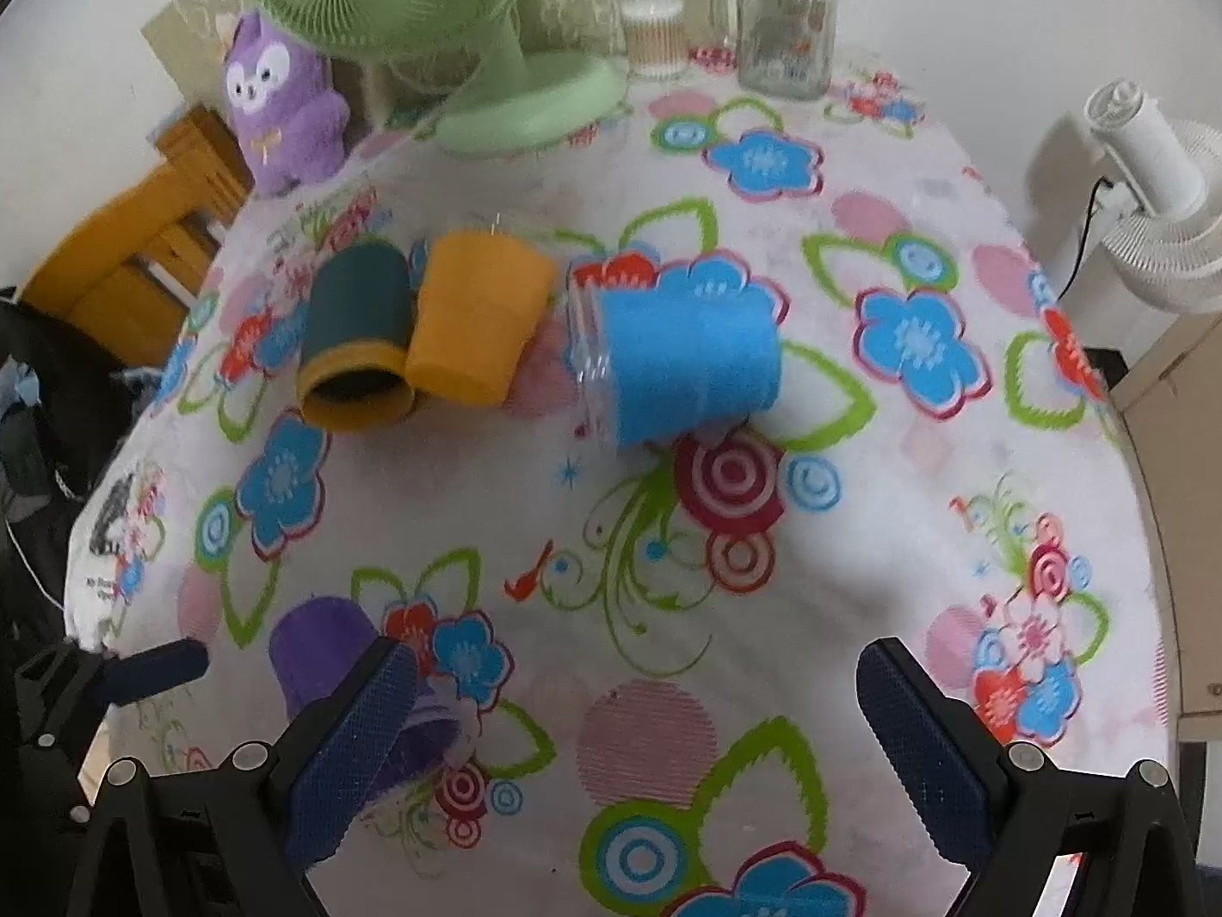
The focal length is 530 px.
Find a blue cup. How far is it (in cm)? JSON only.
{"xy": [666, 367], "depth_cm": 19.3}
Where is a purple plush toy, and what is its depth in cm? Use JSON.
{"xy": [288, 114], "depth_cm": 32.0}
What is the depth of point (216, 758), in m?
0.215
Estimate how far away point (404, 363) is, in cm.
24.3
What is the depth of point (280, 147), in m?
0.342
